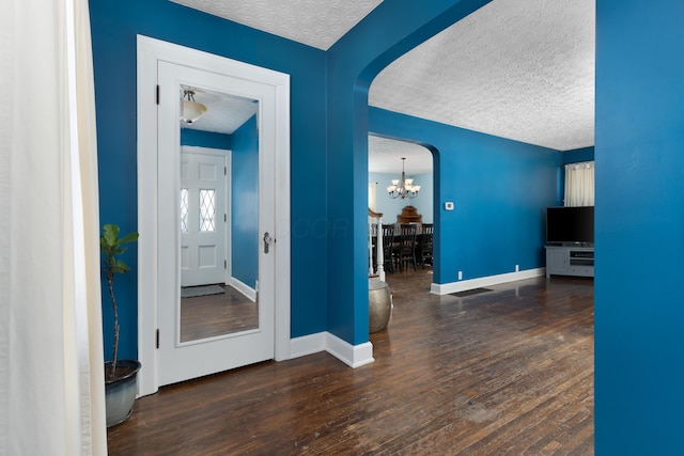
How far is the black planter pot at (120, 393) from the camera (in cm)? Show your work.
Opposite edges: (118, 359), (119, 424)
Real size ≈ 34.6 cm
Size in pixels = √((119 − 118)² + (424 − 359)²) = 65 px
Focal length ≈ 330 px
Distance from the camera = focal length × real size ÷ size in pixels = 330 × 34.6 ÷ 65 = 175.7 cm
